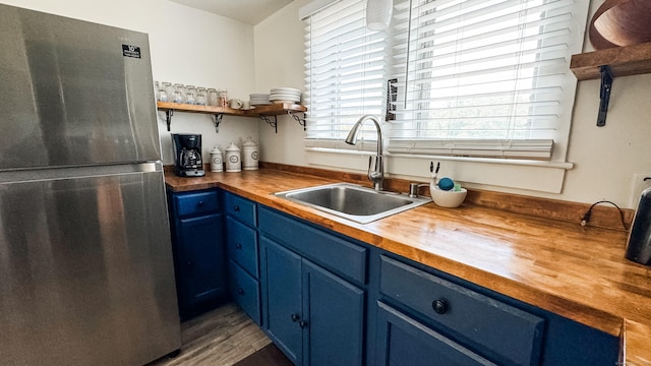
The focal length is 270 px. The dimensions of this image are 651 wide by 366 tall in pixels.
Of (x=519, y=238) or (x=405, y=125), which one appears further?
(x=405, y=125)

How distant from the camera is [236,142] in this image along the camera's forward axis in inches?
95.8

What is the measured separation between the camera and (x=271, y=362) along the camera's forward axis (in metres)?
1.44

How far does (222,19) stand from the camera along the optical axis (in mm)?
2244

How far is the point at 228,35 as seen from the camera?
2293 millimetres

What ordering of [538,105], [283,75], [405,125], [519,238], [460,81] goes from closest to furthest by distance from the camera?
[519,238] < [538,105] < [460,81] < [405,125] < [283,75]

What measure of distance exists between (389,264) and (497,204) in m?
0.64

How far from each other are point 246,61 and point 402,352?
8.06 ft

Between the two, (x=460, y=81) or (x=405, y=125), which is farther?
(x=405, y=125)

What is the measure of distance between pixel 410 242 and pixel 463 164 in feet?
2.16

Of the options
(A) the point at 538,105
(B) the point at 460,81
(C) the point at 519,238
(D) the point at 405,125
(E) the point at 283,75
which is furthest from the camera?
(E) the point at 283,75

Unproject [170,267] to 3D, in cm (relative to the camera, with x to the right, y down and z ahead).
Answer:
(-82, 45, 143)

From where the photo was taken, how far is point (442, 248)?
2.37 feet

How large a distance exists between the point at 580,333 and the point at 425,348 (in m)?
0.36

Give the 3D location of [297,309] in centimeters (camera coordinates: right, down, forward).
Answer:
(-13, 58, 124)

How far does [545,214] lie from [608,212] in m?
0.17

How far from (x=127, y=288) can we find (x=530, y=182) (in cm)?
185

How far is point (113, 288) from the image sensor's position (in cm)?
128

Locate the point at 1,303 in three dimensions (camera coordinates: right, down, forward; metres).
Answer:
(-1.26, 0.47, 1.06)

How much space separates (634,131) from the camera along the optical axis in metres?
0.85

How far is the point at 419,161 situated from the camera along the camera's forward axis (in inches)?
54.5

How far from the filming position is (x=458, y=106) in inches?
48.2

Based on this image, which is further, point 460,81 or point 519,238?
point 460,81
